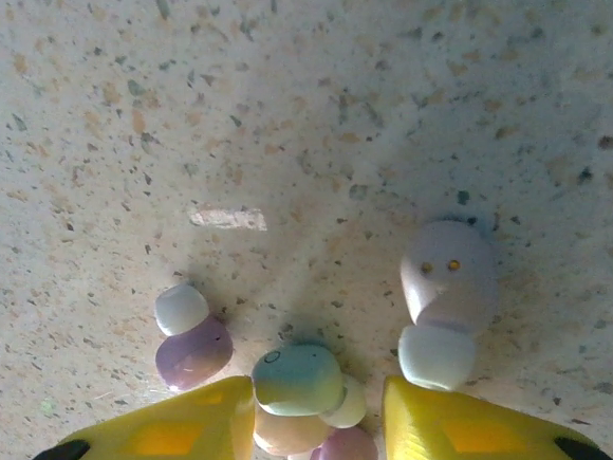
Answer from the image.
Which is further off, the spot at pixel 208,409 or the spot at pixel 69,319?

spot at pixel 69,319

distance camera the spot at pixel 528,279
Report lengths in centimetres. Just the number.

7.3

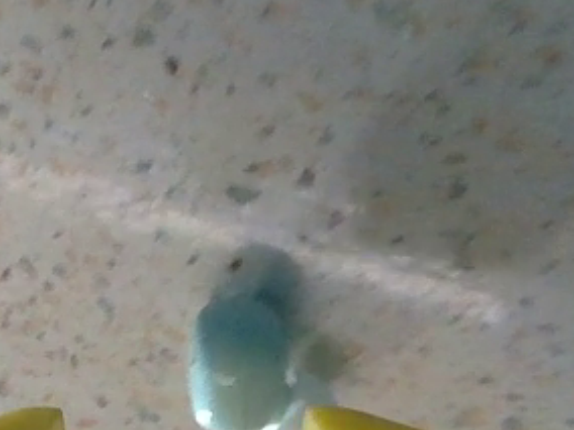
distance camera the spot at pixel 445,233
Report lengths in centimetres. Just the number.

11.2

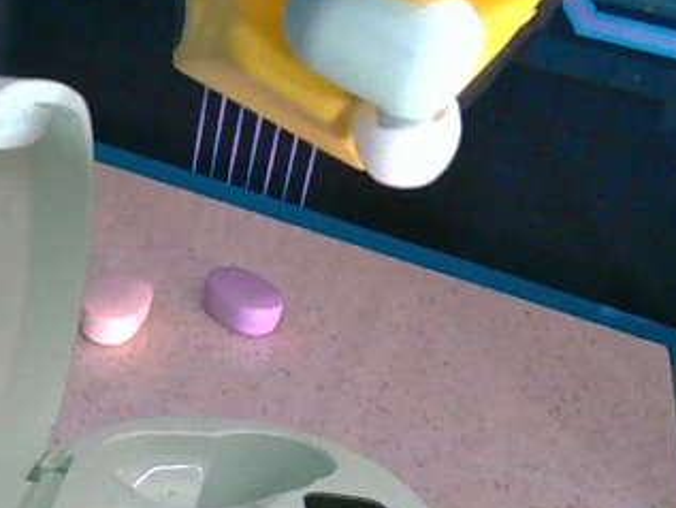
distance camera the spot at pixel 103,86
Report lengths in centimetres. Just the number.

77.7

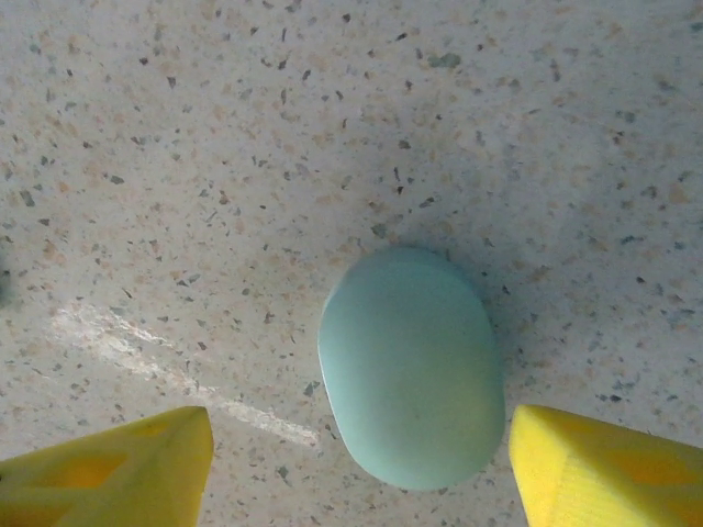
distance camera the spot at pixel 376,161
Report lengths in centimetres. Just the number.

11.0

